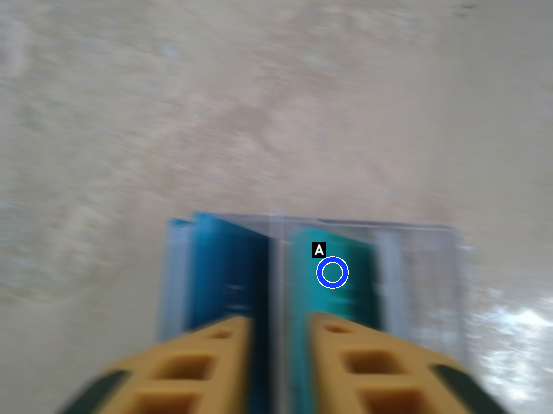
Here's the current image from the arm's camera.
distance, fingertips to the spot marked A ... 1.6 inches.
